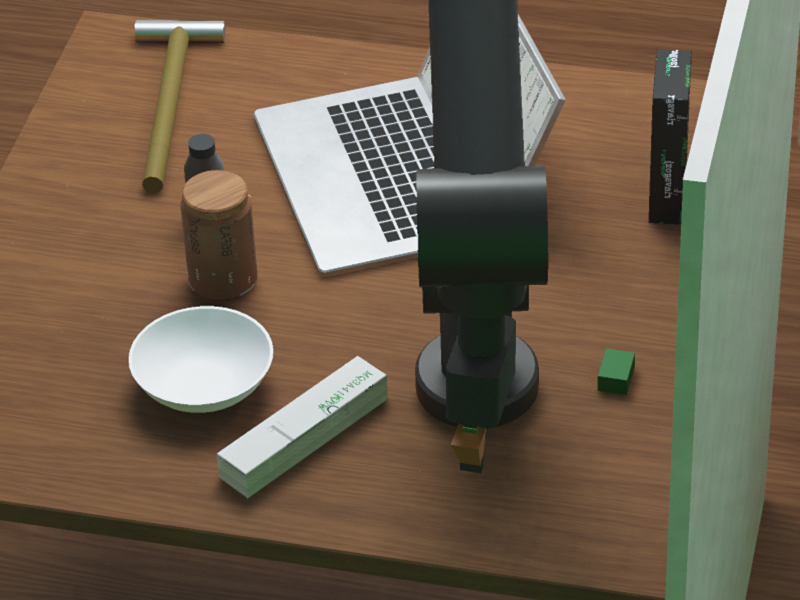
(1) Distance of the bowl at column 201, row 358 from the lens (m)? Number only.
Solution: 3.15
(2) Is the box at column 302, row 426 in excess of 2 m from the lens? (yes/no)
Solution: yes
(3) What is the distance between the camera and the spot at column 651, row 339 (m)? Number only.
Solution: 3.16
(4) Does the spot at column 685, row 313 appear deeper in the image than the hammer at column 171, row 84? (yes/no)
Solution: no
